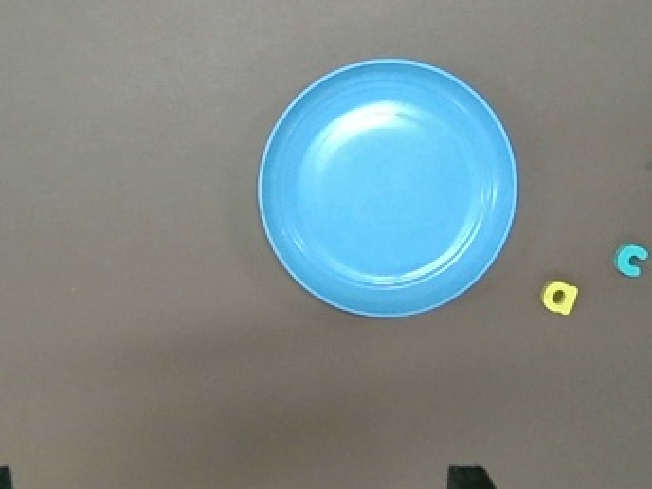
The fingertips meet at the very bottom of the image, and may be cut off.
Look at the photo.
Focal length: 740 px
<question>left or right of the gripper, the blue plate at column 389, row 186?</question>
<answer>right</answer>
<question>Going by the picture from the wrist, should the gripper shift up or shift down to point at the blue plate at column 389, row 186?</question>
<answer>up</answer>
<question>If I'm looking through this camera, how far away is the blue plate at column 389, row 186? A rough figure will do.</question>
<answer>578 mm</answer>
